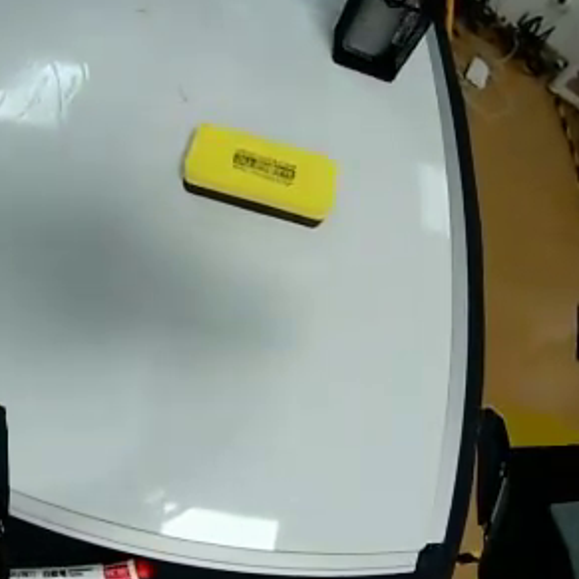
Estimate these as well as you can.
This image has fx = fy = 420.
**How far do you reckon the red marker at (x=74, y=574) is from the eraser at (x=257, y=178)?
a) 11.8 in
b) 50.9 in
c) 24.5 in**
a

**Let me know the length of the eraser at (x=257, y=178).
a) 4.4 in
b) 2.6 in**
a

